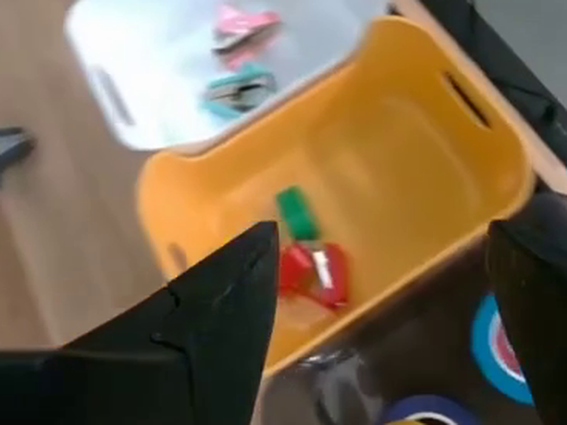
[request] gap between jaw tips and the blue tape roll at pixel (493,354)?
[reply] It measures 18.7 centimetres.
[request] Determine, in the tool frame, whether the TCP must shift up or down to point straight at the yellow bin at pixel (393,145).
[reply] For pointing at the yellow bin at pixel (393,145), the required vertical shift in the end effector's frame is down.
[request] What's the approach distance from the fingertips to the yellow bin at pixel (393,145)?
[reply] The yellow bin at pixel (393,145) is 24.3 centimetres ahead.
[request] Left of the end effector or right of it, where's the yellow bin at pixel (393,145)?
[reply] Hmm, right.
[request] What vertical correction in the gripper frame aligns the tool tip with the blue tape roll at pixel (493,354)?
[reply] The gripper's vertical error to the blue tape roll at pixel (493,354), expressed in its own frame, is 13.5 centimetres down.
